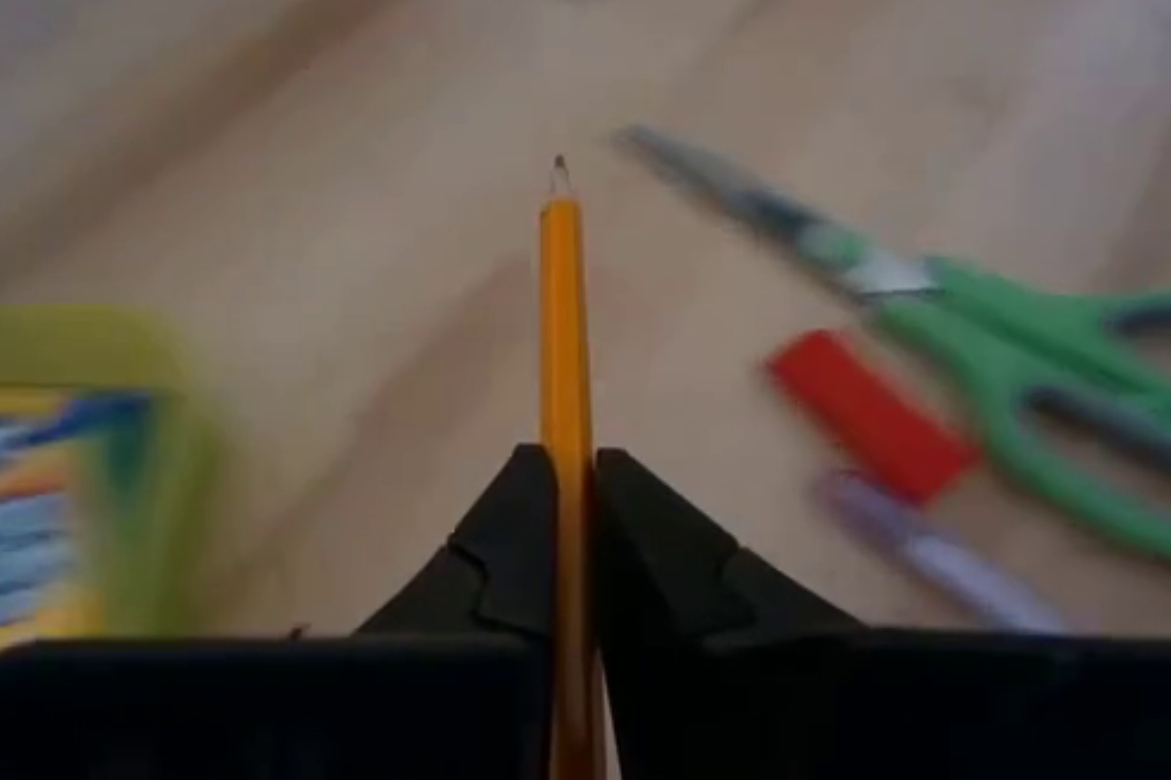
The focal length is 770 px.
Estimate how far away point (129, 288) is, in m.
0.225
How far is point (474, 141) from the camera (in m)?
0.249
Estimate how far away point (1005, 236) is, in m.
0.220
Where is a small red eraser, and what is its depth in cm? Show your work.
Location: (912, 455)
Edges: (784, 349), (949, 482)
Apparent span = √((949 - 784)² + (482 - 349)²) = 212 px
Real span ≈ 4.9 cm
Distance from the camera = focal length · real span / apparent span = 770 · 4.9 / 212 = 17.8 cm
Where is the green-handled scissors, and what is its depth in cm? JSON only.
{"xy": [1034, 350], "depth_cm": 19.4}
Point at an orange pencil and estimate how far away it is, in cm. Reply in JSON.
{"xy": [565, 433], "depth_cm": 10.3}
